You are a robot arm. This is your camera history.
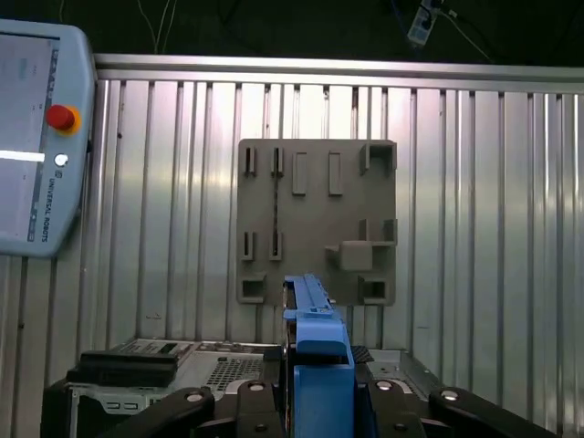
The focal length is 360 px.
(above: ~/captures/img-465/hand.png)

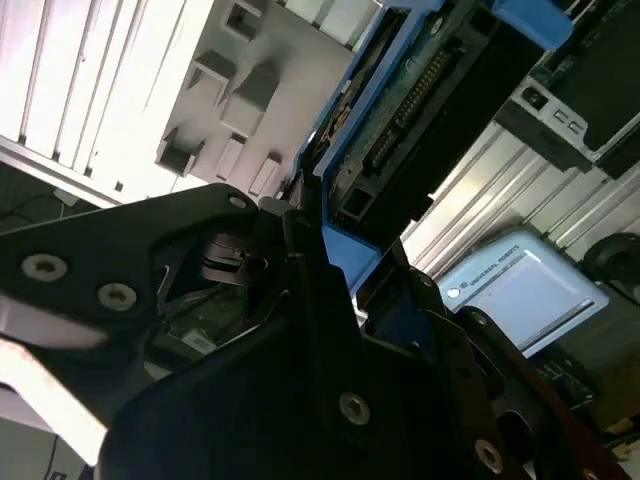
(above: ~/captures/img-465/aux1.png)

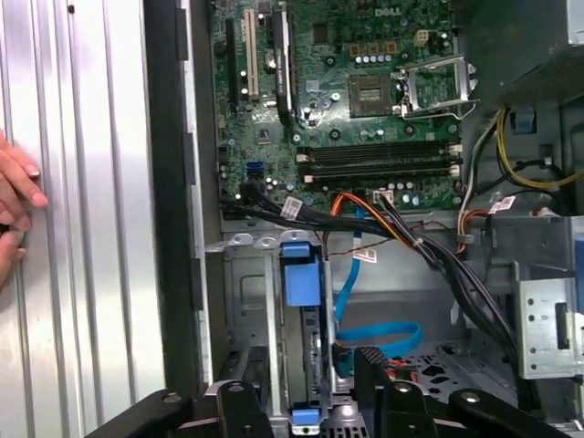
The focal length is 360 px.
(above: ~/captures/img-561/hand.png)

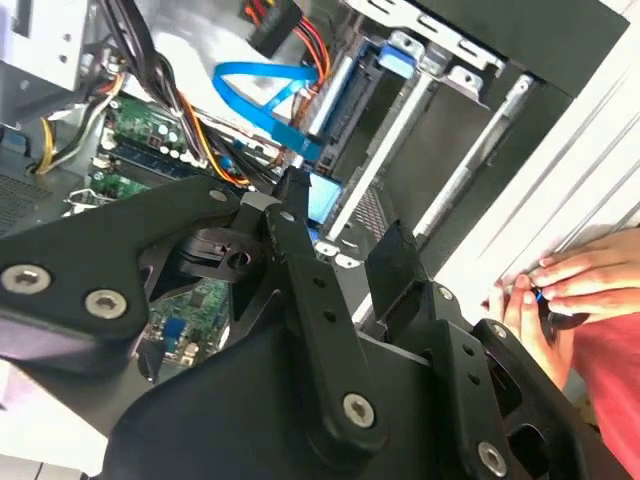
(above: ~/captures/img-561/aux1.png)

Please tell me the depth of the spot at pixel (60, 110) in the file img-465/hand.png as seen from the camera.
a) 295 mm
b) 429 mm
b
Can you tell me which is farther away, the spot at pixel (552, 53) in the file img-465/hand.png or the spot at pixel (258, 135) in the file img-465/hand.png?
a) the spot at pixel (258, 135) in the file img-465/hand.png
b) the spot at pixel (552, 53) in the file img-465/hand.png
b
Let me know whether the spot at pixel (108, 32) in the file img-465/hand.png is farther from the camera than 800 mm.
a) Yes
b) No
a
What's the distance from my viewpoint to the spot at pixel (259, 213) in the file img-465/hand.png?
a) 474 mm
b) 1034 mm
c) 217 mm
a
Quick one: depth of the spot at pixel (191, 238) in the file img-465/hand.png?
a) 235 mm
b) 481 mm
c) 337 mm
b
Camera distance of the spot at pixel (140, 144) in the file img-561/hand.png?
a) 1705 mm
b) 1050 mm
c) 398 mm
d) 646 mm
c
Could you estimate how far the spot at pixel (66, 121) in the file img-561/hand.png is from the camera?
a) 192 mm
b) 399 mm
b
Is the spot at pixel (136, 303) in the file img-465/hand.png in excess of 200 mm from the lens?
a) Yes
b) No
a
